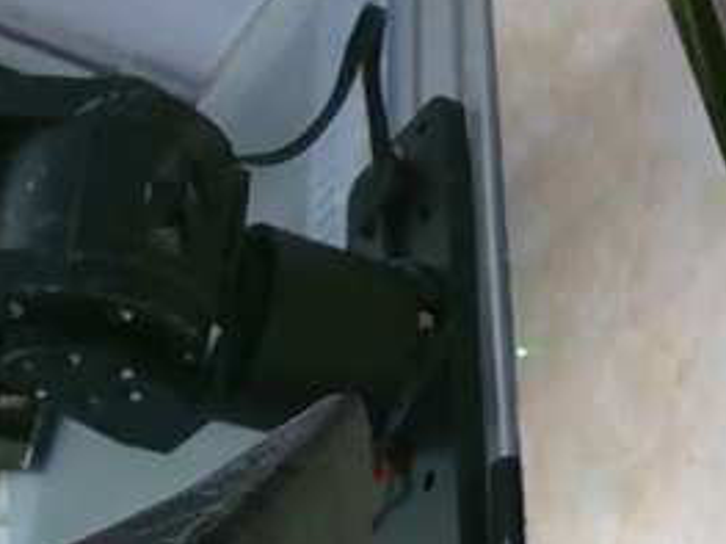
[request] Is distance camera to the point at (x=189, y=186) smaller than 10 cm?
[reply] no
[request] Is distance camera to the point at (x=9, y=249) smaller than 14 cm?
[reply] no
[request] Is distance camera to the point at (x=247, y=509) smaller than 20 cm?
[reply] yes
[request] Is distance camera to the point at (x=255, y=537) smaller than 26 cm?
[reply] yes
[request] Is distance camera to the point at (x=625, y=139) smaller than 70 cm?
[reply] yes
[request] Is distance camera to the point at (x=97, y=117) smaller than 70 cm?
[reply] yes
